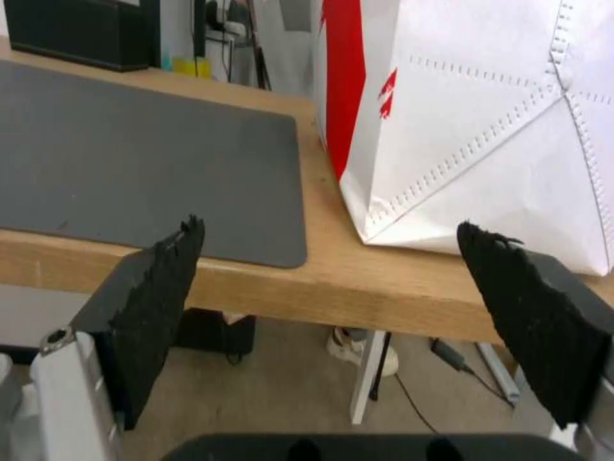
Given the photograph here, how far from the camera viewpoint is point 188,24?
1123mm

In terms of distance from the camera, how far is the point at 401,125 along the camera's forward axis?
19.0 cm

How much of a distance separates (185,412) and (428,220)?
1.04 meters

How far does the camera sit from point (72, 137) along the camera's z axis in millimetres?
282

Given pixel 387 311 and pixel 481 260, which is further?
pixel 387 311

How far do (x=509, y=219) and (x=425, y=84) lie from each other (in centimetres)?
8.6

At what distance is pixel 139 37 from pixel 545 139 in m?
0.72

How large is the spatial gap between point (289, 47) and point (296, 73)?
0.15m

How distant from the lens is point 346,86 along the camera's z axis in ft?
0.71

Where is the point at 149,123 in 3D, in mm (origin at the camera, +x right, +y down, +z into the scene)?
(-174, -89, 352)

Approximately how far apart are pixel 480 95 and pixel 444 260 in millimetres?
80

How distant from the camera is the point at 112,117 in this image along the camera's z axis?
34.6cm

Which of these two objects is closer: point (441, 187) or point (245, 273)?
point (245, 273)

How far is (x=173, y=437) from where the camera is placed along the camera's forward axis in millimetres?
956

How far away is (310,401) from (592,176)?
107.6cm

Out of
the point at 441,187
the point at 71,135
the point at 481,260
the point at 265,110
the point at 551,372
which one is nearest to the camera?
the point at 551,372

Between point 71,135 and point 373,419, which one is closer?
point 71,135

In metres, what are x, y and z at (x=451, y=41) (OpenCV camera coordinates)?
(0.082, -0.080, 0.177)

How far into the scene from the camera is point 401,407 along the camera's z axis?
117.2cm

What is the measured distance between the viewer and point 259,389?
1142mm

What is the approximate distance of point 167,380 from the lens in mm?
1089

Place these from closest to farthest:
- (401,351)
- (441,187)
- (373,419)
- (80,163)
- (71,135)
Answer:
(441,187) → (80,163) → (71,135) → (373,419) → (401,351)

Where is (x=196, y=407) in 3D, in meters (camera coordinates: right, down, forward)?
(-0.362, 0.435, 1.043)
